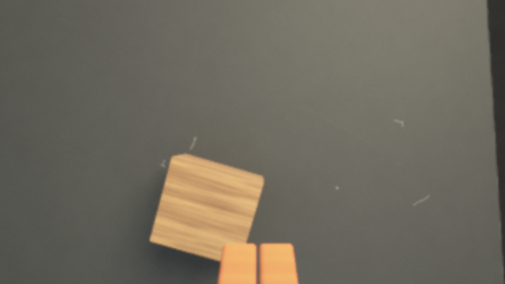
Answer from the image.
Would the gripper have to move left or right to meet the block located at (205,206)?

Left

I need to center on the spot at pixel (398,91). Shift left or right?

Right

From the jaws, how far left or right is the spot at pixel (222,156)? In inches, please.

1 in to the left

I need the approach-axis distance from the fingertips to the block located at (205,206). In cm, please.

10 cm

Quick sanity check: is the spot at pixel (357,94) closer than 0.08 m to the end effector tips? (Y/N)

N

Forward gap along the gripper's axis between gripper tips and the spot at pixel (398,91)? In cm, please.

16 cm

